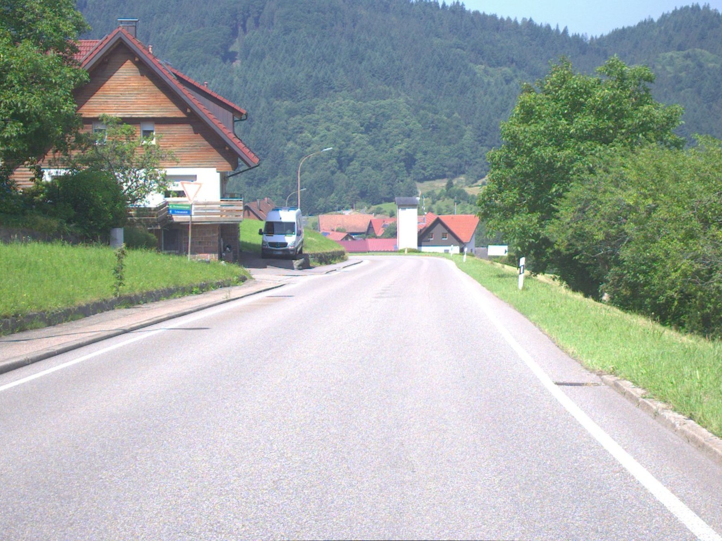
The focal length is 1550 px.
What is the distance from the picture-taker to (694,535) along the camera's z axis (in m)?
8.11

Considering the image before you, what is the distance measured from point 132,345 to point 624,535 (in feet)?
52.2

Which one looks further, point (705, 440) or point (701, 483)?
point (705, 440)

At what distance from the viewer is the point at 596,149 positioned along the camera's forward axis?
180ft

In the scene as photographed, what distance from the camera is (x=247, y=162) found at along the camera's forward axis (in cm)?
7733

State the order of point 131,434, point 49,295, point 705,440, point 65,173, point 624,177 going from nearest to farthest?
1. point 705,440
2. point 131,434
3. point 49,295
4. point 624,177
5. point 65,173

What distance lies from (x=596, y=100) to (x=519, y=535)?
50458 mm

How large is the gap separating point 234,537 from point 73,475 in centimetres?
244

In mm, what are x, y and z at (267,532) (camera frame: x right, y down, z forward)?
(-494, 1374, 8184)

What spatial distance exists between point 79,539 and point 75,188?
5786 centimetres

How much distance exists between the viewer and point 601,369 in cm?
1872

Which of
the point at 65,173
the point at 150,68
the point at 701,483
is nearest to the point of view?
the point at 701,483

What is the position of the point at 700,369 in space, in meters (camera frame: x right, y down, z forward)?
(3.41, 0.99, 15.47)

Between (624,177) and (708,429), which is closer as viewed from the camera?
(708,429)

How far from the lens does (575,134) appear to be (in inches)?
2219

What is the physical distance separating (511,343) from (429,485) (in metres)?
13.5

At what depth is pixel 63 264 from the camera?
1279 inches

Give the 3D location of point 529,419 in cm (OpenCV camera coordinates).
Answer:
(145, 128, 1336)

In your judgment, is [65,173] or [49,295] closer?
[49,295]

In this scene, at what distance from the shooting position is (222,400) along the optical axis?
15.1 meters

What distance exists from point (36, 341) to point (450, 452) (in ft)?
43.7

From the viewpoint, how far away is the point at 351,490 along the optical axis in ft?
31.4

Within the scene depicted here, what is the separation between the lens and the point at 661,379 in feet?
50.4
